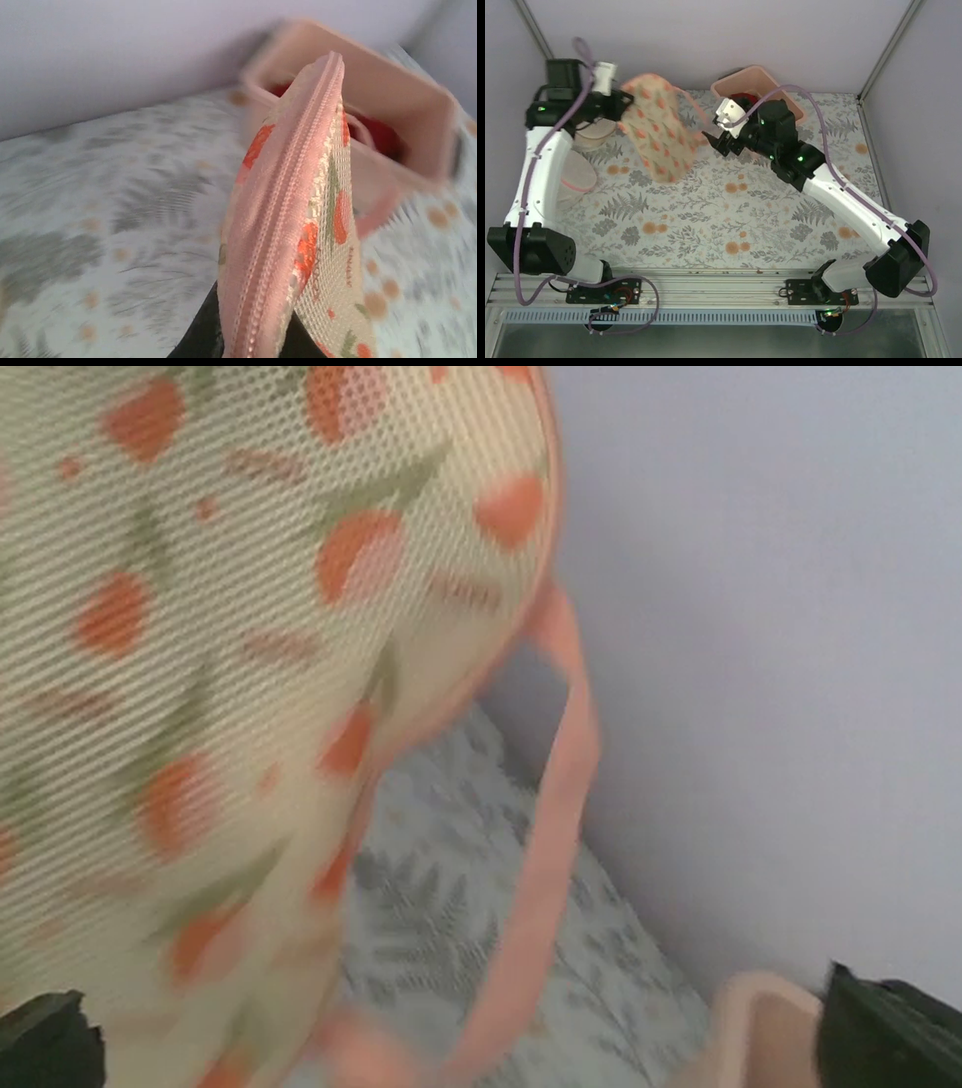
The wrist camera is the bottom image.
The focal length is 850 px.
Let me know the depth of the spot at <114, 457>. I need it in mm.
208 millimetres
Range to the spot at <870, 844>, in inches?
19.3 inches
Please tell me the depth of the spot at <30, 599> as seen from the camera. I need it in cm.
20.6 centimetres
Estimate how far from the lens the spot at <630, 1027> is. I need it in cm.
55.0 centimetres
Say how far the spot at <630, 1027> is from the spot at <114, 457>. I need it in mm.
471 millimetres
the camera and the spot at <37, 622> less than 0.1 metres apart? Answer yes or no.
no
